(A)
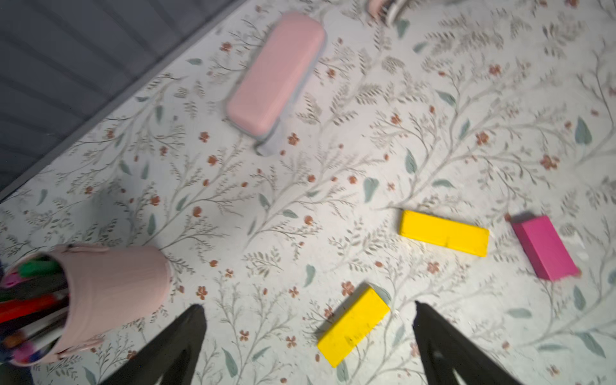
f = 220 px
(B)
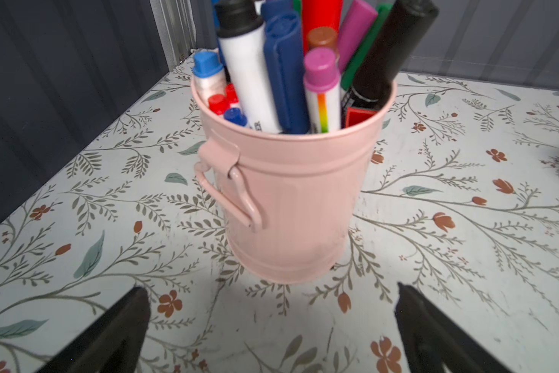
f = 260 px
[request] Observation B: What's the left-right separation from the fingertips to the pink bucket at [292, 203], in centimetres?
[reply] right 0.9 cm
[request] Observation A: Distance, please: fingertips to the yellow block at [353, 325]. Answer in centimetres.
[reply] 18.0 cm
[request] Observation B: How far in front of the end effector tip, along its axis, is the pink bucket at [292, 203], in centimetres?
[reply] 2.5 cm
